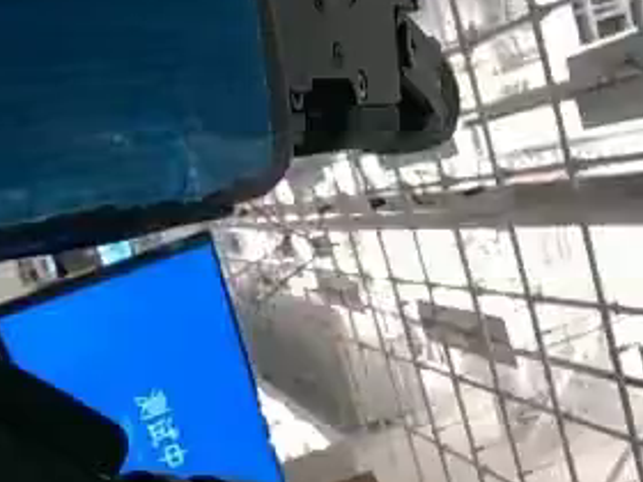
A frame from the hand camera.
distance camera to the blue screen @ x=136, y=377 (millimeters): 1401
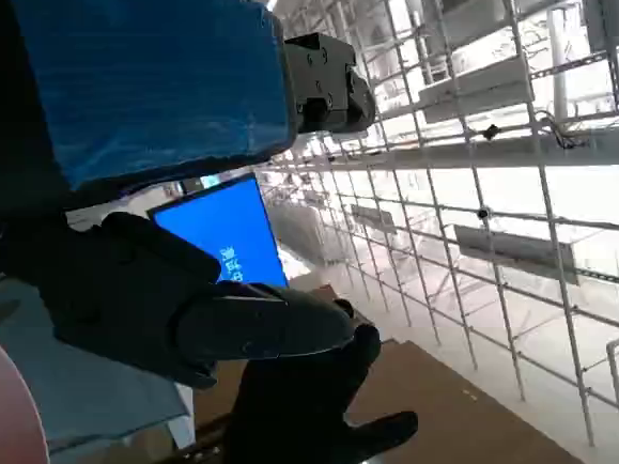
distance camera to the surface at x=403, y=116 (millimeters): 3914
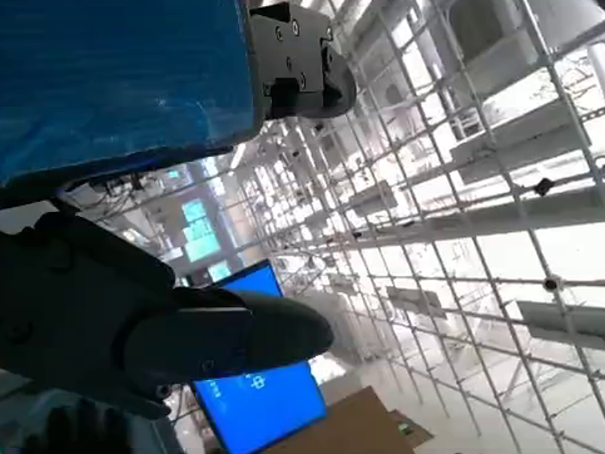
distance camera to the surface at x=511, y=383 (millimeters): 4062
